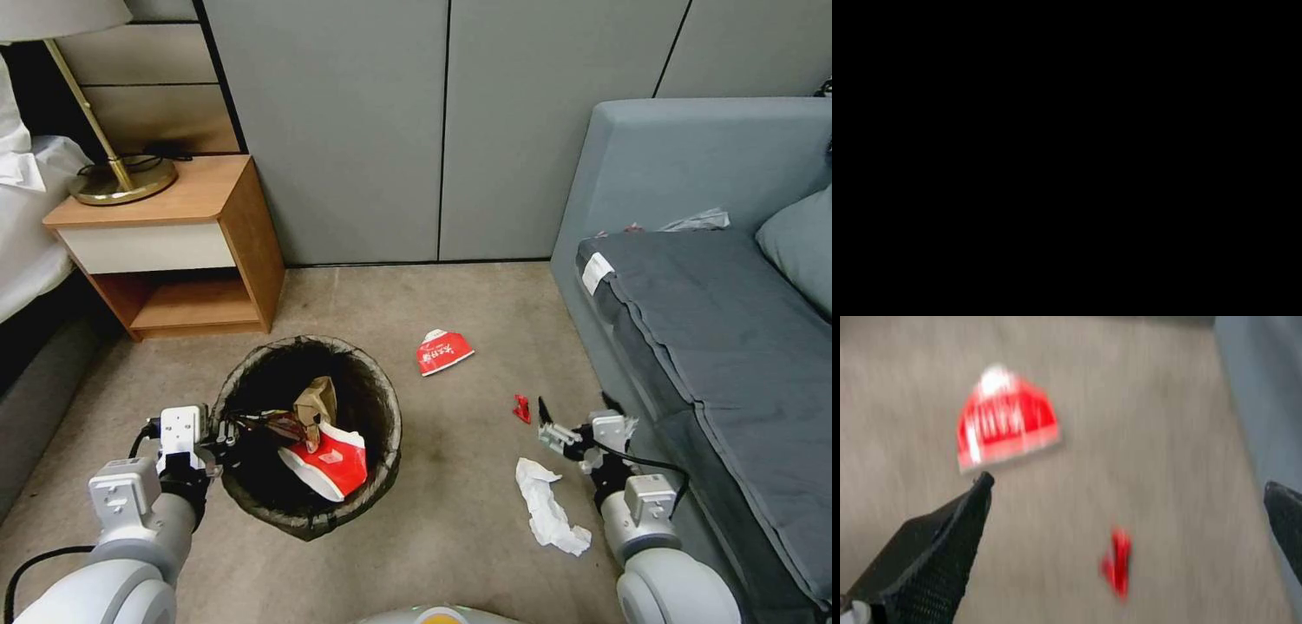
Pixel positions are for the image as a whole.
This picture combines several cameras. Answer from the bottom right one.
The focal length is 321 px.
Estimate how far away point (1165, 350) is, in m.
0.746
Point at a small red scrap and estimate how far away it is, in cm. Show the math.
Location: (1118, 562)
Endpoints: (1100, 562), (1129, 564)
Size in pixels = √((1129 - 1100)² + (564 - 562)²) = 29 px
True size ≈ 3.6 cm
Depth = focal length × true size / size in pixels = 321 × 3.6 / 29 = 39.8 cm
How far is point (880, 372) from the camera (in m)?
0.619
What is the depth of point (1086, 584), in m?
0.391
